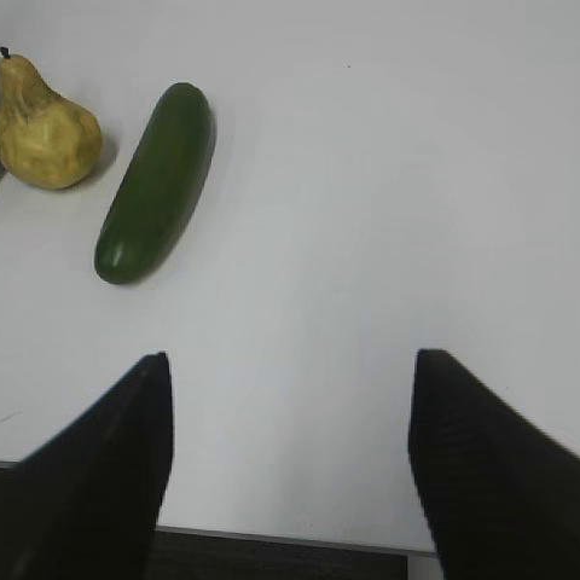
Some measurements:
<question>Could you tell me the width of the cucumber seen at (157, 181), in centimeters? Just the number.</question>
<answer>5.5</answer>
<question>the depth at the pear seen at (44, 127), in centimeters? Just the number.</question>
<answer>41.3</answer>
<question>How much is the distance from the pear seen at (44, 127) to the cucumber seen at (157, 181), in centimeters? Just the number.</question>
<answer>8.6</answer>
